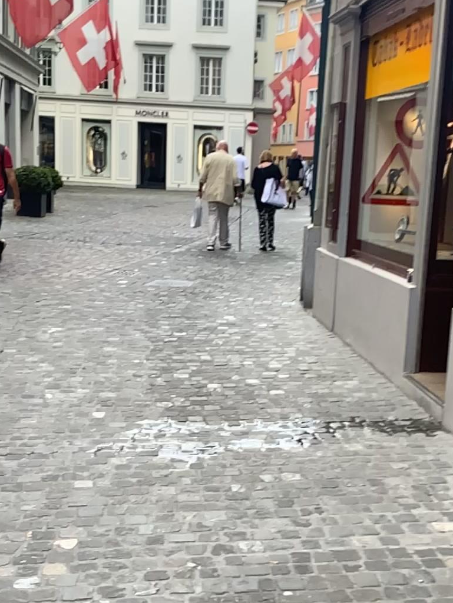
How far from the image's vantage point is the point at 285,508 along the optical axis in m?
3.79

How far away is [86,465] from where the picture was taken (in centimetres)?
427

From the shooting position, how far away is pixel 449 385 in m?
4.77

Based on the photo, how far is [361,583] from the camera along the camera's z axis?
123 inches

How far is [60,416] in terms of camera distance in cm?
496

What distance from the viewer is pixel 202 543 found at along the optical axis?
3445 millimetres

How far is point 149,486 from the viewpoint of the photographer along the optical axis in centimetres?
401
